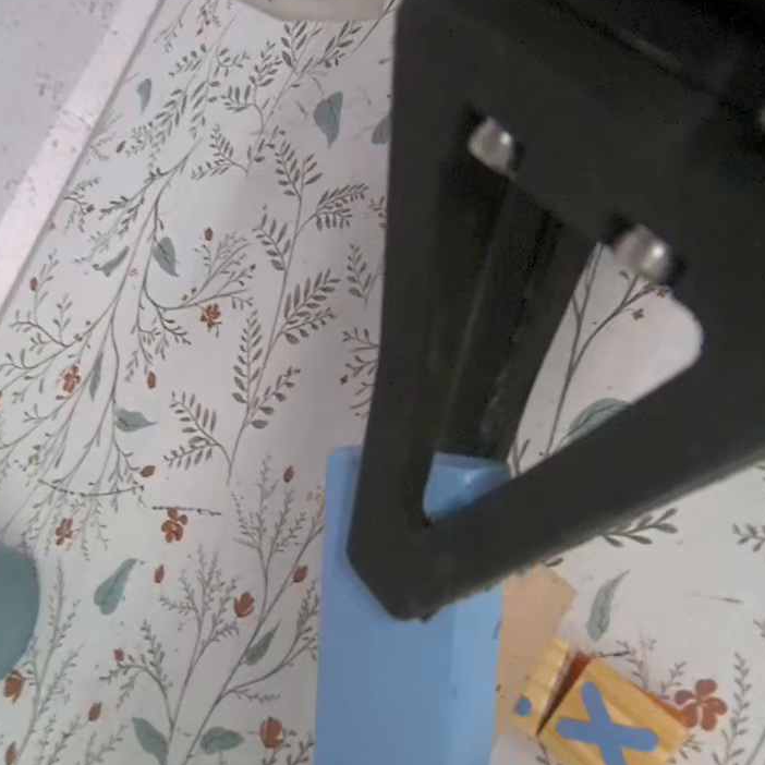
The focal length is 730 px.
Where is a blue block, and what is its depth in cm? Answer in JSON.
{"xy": [402, 756], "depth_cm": 12.2}
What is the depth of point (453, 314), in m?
0.100
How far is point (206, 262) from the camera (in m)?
0.412
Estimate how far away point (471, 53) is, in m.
0.078
